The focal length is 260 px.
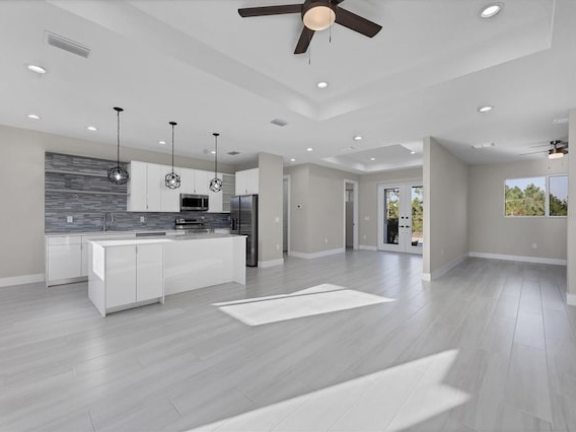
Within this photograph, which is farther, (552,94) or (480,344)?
(552,94)

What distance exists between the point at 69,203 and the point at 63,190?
29 cm

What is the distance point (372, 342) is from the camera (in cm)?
258

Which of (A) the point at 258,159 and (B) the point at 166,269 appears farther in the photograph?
(A) the point at 258,159

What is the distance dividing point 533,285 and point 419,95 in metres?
4.09

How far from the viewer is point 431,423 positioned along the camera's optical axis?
158 cm

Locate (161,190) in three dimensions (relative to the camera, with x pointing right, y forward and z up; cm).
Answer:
(-283, 577, 58)

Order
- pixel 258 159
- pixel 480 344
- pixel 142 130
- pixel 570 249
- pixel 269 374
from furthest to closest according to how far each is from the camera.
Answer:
pixel 258 159 > pixel 142 130 > pixel 570 249 > pixel 480 344 > pixel 269 374

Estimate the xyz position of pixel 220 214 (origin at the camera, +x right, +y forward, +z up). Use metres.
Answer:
(-1.92, 7.35, 0.04)

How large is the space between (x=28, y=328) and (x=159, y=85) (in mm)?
2990

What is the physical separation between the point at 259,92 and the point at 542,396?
365 cm

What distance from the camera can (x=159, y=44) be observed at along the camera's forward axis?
7.57 ft

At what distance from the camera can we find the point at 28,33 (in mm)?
2060

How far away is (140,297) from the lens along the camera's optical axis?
11.1 ft

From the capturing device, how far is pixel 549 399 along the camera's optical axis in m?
1.82

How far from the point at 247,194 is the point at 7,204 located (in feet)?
14.2

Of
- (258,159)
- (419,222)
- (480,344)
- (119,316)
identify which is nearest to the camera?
(480,344)

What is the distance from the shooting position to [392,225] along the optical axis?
28.7 ft

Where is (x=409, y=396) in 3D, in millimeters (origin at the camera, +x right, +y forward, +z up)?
(817, 1817, -1220)

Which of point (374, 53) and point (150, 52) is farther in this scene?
point (374, 53)

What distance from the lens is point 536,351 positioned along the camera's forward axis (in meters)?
2.46

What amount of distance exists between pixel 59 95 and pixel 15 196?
2.47 meters

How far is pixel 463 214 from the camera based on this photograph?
7482 mm
